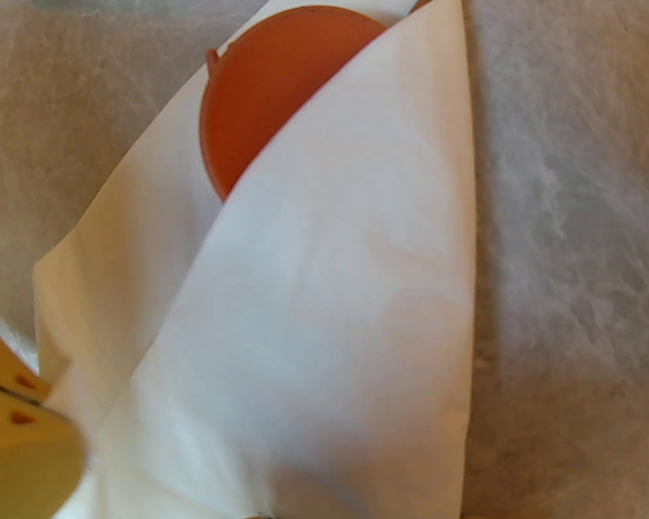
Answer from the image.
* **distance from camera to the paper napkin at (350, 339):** 2.8 inches
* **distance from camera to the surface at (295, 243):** 2.9 inches
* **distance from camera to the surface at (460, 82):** 2.9 inches
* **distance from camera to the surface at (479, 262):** 3.2 inches
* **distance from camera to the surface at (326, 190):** 2.8 inches
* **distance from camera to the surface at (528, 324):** 3.1 inches
